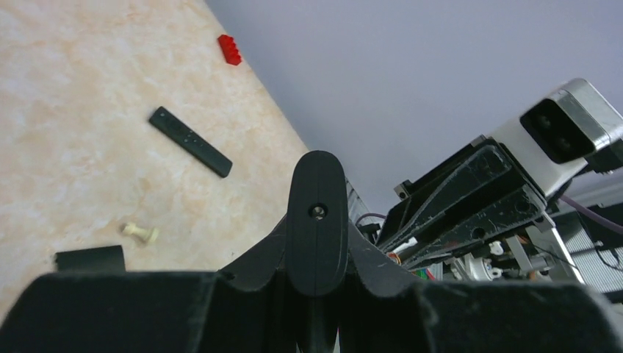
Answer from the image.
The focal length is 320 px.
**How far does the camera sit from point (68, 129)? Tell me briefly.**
Point (68, 129) has a depth from the camera of 0.389 meters.

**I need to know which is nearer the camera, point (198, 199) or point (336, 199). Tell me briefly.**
Depth-wise, of point (198, 199) and point (336, 199), the nearer is point (336, 199).

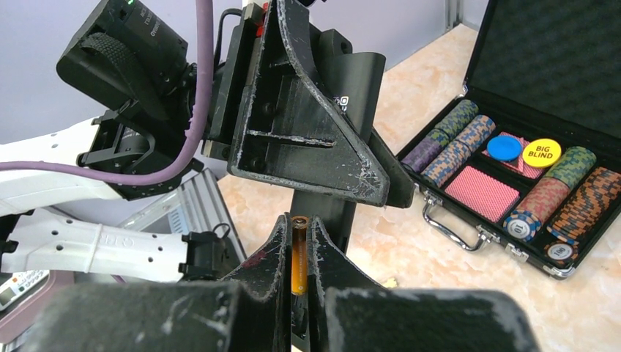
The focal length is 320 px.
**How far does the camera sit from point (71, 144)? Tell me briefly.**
Point (71, 144) has a depth from the camera of 0.270 meters.

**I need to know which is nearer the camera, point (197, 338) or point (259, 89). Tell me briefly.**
Depth-wise, of point (197, 338) and point (259, 89), the nearer is point (197, 338).

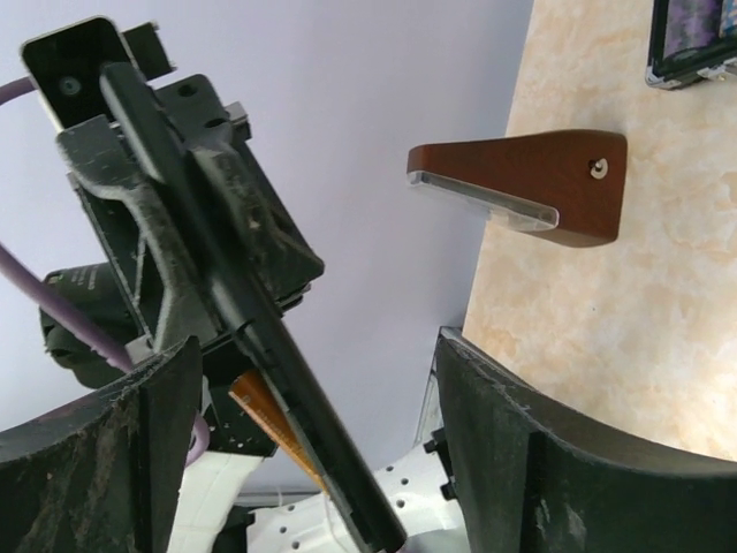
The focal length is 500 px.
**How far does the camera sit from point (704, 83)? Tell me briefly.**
Point (704, 83) has a depth from the camera of 0.423 meters.

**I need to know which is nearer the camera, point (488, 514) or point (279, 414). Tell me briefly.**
Depth-wise, of point (488, 514) and point (279, 414), the nearer is point (488, 514).

